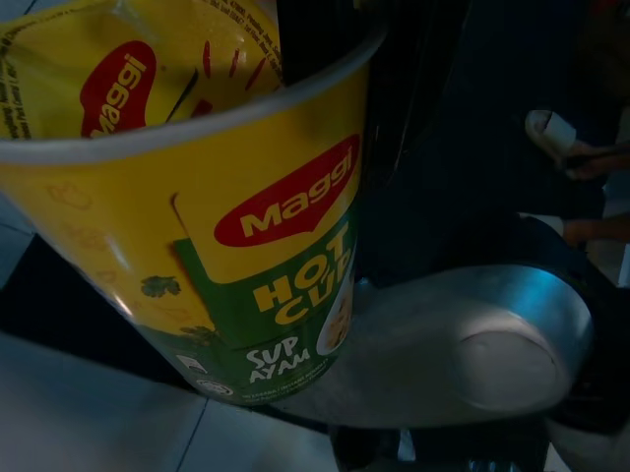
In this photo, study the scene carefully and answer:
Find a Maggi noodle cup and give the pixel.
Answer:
[197,197]

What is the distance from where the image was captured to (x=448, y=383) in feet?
0.724

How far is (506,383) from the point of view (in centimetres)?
20.7

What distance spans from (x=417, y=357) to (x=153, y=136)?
20.1 centimetres

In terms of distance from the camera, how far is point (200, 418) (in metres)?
0.708

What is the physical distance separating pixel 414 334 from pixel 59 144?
20.0 cm

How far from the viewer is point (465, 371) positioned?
0.695 feet

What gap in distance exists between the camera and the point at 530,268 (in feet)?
0.703

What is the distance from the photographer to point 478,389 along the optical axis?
0.696 ft

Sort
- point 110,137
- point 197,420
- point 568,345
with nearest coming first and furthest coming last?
point 110,137, point 568,345, point 197,420

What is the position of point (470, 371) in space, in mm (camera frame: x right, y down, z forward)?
(84, 70, 211)

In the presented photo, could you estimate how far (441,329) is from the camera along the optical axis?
0.214 metres

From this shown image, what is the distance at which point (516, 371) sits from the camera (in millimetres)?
203

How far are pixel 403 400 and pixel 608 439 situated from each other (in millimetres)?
122

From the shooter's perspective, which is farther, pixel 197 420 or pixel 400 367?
pixel 197 420

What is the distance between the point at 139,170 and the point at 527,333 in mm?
195

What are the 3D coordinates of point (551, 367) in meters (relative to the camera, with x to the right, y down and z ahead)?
(0.121, 0.064, 0.198)
